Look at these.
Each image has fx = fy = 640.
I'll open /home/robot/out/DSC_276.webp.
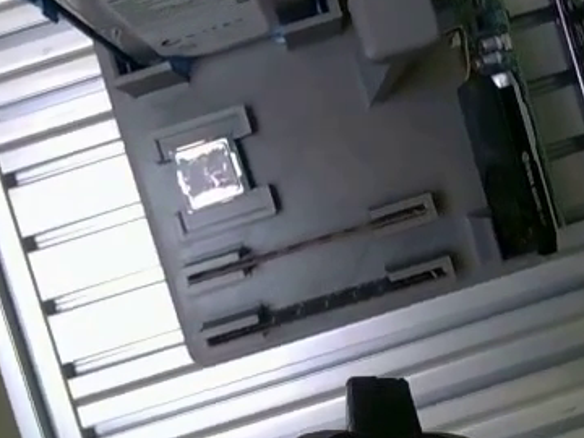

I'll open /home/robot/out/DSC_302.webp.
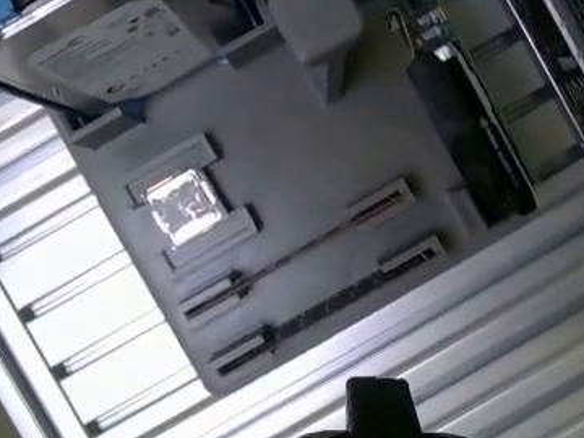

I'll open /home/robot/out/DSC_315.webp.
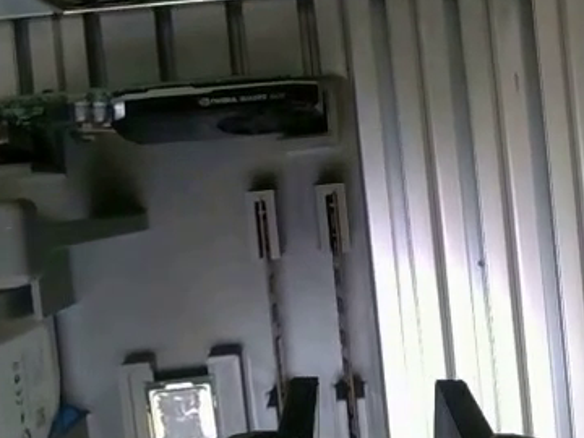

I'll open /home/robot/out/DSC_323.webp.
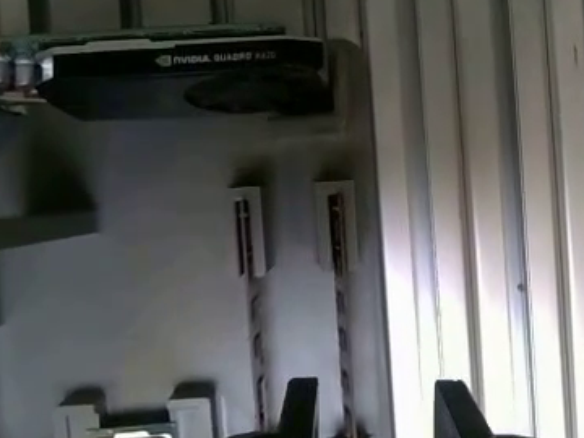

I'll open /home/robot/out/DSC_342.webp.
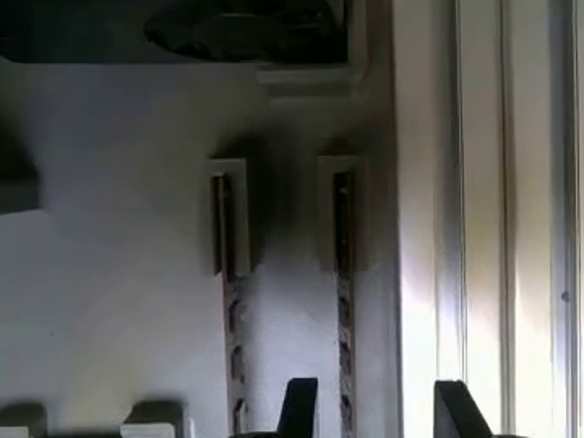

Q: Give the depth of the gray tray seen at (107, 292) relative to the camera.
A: About 21.8 cm
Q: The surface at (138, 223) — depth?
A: About 21.5 cm
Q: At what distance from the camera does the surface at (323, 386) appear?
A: About 21.8 cm
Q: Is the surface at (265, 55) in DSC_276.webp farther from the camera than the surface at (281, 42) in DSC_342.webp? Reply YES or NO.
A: YES
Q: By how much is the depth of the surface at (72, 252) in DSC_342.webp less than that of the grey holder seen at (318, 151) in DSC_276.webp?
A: 15.1 cm
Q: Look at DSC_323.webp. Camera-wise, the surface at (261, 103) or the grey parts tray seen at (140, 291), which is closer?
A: The surface at (261, 103)
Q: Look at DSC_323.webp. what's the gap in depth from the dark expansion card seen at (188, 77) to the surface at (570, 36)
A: About 6.4 cm
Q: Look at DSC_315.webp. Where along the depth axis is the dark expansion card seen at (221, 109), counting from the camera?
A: About 27.4 cm
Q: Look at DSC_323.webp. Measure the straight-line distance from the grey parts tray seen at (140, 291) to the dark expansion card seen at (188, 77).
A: About 11.0 cm
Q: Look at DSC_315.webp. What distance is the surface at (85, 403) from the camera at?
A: About 35.9 cm
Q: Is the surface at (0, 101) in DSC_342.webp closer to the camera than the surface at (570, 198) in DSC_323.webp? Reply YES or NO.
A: YES
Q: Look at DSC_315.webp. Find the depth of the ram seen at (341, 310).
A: About 34.9 cm
